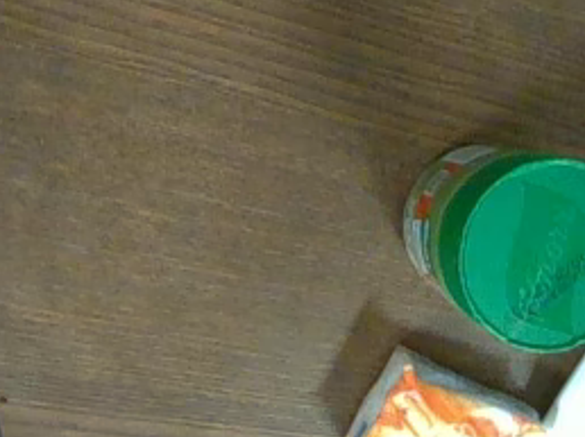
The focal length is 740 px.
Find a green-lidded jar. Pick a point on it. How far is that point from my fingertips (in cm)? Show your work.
Where the fingertips would meet: at (361, 424), depth ≈ 9.5 cm
Green-lidded jar: at (520, 220), depth ≈ 24.1 cm
Forward = object depth - fingertip depth = 24.1 - 9.5 = 14.6 cm
Right of the fingertips ≈ 5.0 cm
Down from the fingertips ≈ -1.5 cm
Distance = √(forward² + right² + down²) = √(14.6² + 5.0² + (-1.5)²) = 15.5 cm
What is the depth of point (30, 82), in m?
0.29
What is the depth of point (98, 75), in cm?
29.5
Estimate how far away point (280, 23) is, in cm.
30.6
